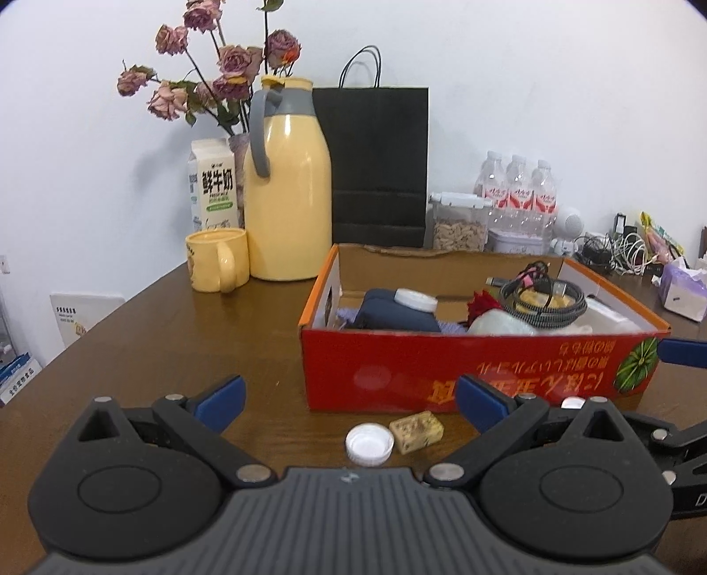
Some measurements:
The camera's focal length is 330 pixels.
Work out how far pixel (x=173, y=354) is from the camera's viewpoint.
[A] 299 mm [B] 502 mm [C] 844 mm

A

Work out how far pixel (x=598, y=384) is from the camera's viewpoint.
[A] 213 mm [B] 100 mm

A

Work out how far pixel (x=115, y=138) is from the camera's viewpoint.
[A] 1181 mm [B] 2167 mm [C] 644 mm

C

